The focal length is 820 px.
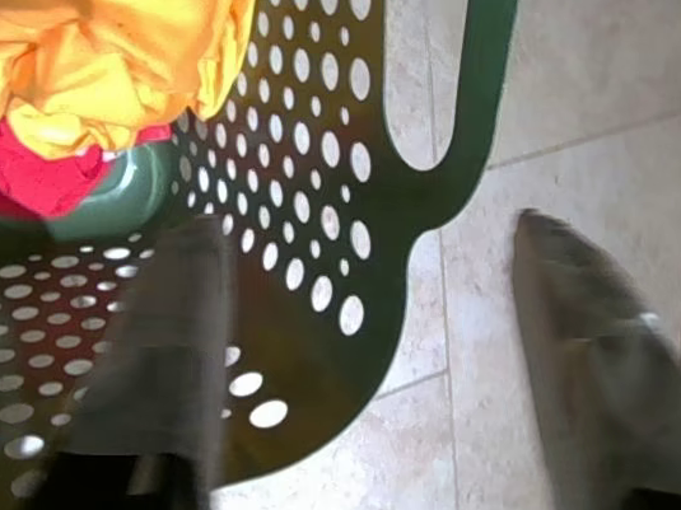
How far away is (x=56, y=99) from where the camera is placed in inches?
16.53

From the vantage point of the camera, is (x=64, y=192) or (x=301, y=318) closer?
(x=301, y=318)

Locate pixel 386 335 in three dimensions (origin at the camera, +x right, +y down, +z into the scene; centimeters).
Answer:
(2.0, 3.8, 38.8)

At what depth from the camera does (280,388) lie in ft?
1.375

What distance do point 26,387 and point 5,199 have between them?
18.0cm

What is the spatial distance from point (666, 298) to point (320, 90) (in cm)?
67.3

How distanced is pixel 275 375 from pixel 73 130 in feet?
0.603

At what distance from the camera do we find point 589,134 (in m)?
0.830

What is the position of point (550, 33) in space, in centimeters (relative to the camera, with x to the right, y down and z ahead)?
(19.1, -20.4, 77.2)

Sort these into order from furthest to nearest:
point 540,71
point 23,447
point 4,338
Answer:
point 540,71, point 4,338, point 23,447

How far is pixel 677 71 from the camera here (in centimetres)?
86.3

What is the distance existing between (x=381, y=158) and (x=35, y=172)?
0.279 metres

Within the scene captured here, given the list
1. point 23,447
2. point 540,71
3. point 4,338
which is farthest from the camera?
point 540,71

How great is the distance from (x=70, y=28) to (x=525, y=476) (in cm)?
74.2

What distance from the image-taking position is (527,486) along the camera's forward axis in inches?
37.45

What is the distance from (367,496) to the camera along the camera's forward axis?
0.833m

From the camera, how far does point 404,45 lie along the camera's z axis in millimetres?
702

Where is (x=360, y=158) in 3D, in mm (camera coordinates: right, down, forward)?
(8, -46, 396)

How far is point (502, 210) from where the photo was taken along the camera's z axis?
31.67 inches

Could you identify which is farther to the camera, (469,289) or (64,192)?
(469,289)

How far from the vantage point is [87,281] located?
21.78 inches

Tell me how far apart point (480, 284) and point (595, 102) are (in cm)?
21.0
